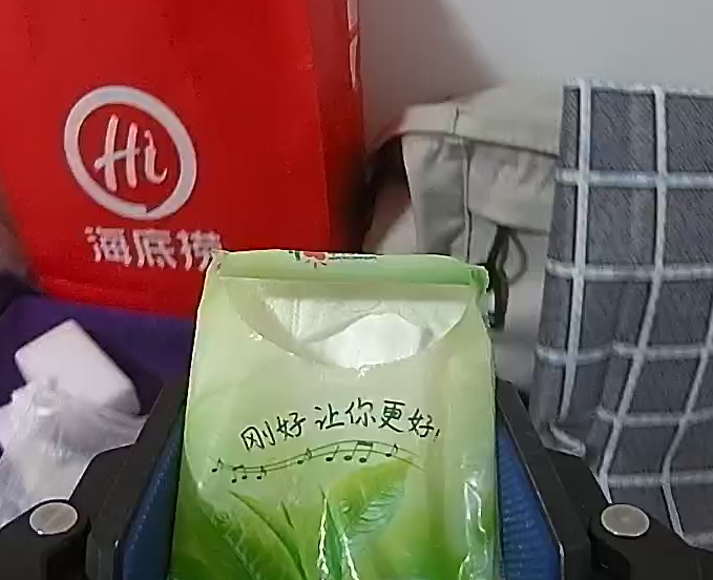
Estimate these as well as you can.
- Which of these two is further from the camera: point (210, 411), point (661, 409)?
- Point (661, 409)
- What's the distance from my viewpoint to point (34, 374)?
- About 14.9 inches
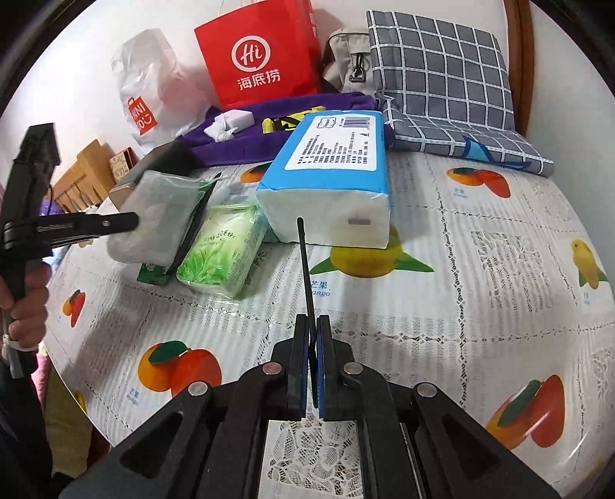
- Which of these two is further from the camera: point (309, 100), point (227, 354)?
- Point (309, 100)
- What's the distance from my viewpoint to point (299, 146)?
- About 7.1 inches
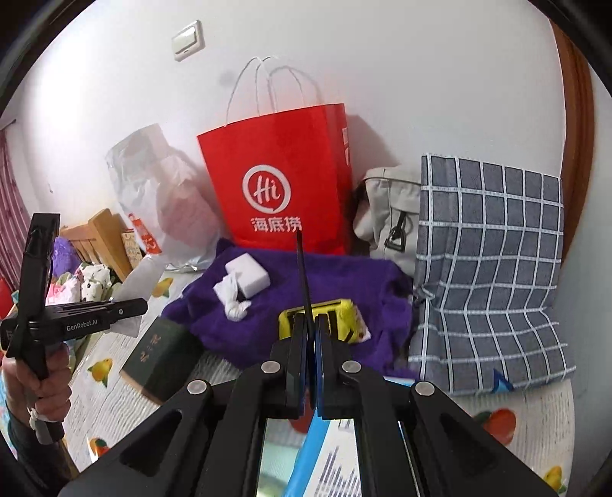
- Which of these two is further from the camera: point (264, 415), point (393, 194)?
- Point (393, 194)
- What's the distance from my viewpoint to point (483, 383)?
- About 7.5 inches
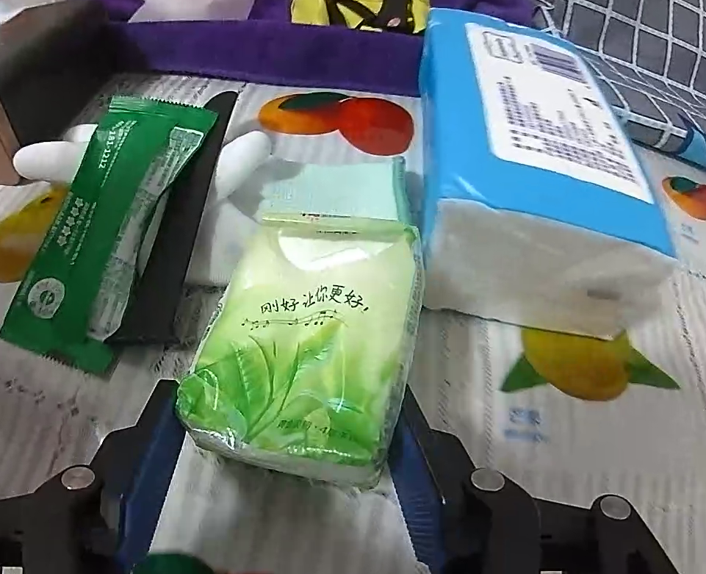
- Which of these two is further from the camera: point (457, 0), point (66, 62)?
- Point (457, 0)
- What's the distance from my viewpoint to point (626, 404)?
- About 5.9 inches
